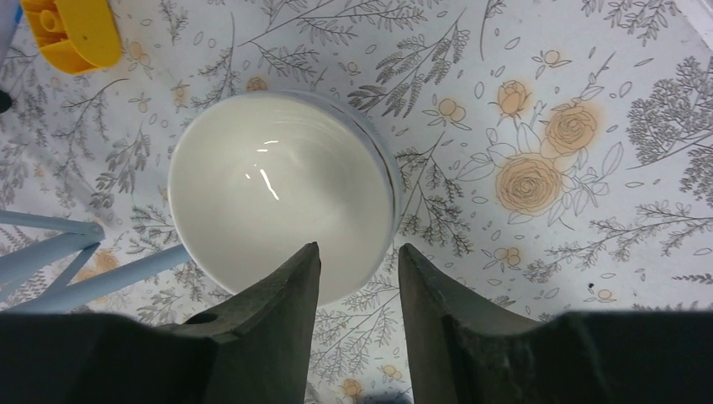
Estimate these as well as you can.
- Answer this for the image: the surface at (x=156, y=299) closer to the camera than the surface at (x=525, y=229)? Return JSON.
- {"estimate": false}
- Which is farther out, the surface at (x=139, y=313) or the surface at (x=151, y=265)? Return JSON.
- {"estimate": "surface at (x=139, y=313)"}
- How far into the scene is the yellow block located at (x=71, y=32), counting from the camera, in millimetres? Return JSON.
- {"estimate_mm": 242}
